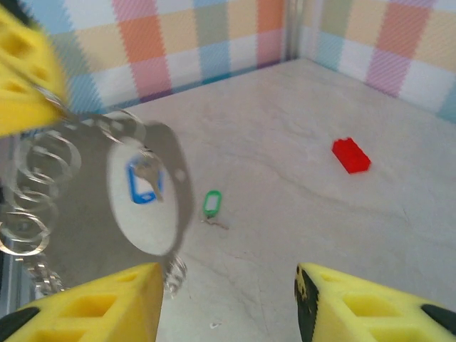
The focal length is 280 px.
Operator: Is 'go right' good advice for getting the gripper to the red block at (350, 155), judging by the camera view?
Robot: yes
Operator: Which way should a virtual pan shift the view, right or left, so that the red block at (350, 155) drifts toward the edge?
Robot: left
